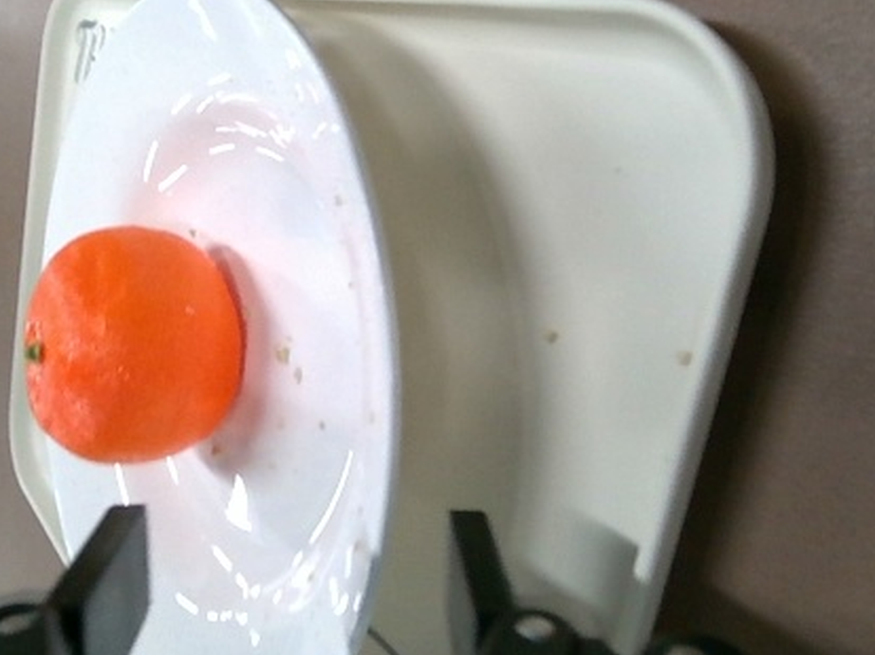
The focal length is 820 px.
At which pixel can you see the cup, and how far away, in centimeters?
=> The camera can't see the cup from here.
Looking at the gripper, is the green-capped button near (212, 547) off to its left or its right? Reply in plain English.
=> I don't see any green-capped button in this image.
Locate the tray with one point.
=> (582, 210)
